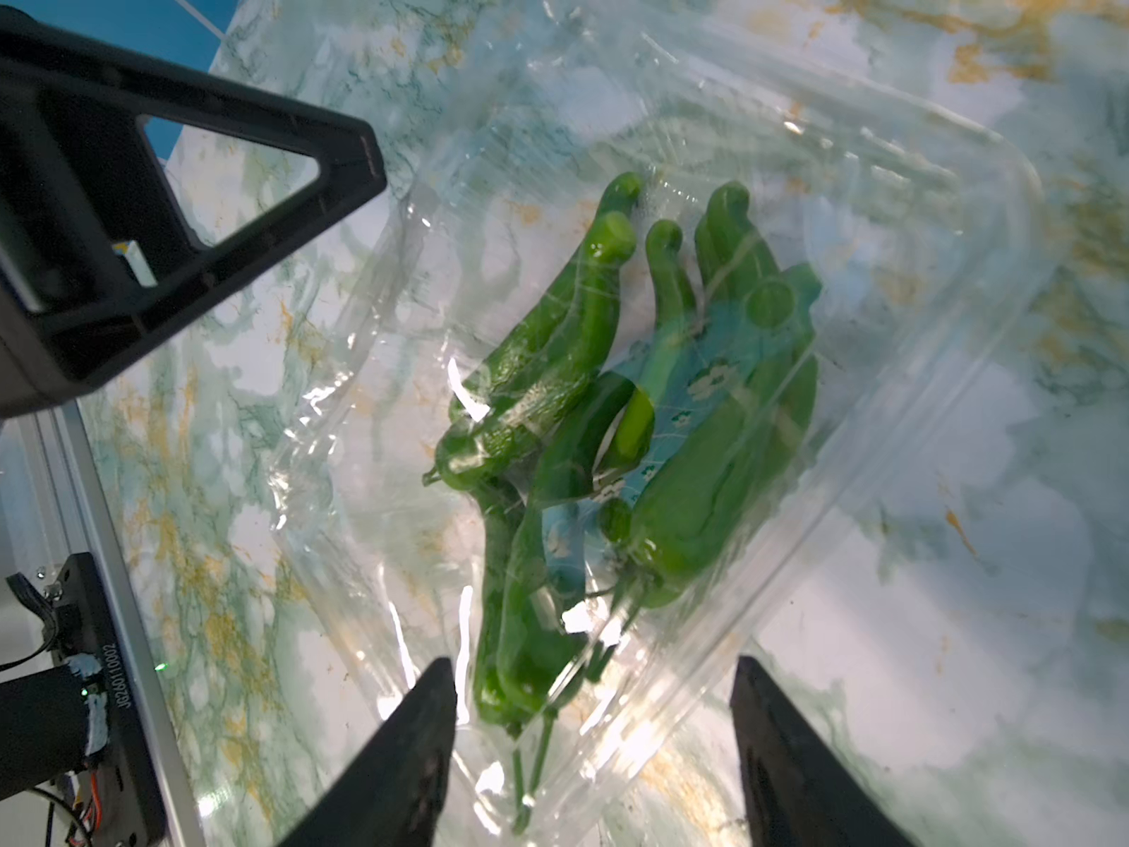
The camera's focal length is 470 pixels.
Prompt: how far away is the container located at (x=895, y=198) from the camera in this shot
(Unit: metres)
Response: About 0.14 m from the camera.

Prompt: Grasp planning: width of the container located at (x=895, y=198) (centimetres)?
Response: Around 28 cm, I'd say.

